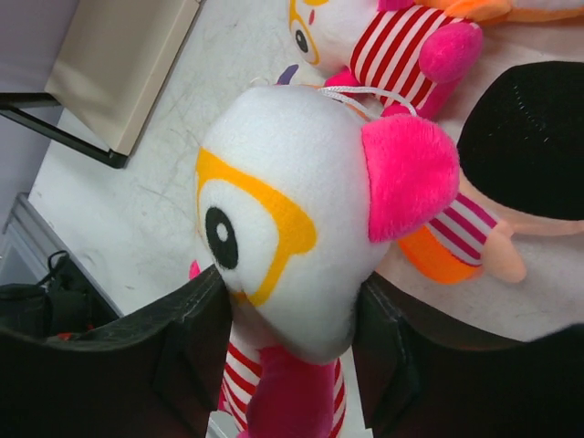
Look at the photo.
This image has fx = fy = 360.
1. Depth-wise, which is further back, the surface at (214, 405) or the surface at (169, 362)?
The surface at (214, 405)
2. From this vantage point, how far off is the surface at (529, 94)?
20.2 cm
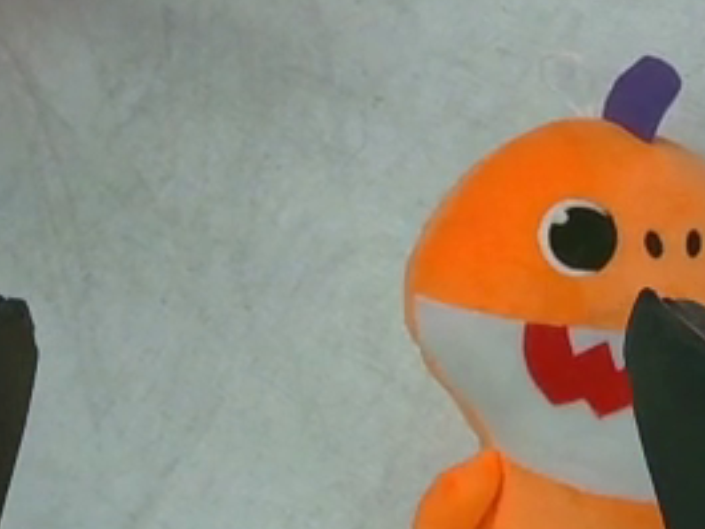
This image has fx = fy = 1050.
3. Depth-wise, which is further back, the surface at (33, 30) or the surface at (144, 458)?
The surface at (33, 30)
4. From this vantage point, how far off is the surface at (472, 421)?
34.7 cm
